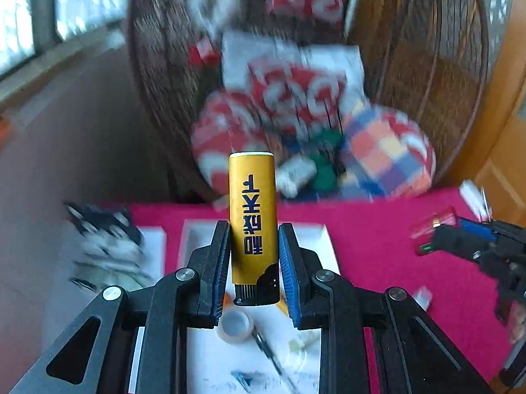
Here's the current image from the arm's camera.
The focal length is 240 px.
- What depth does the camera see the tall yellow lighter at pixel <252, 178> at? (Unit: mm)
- approximately 115 millimetres
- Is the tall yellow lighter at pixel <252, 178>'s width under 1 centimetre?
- nope
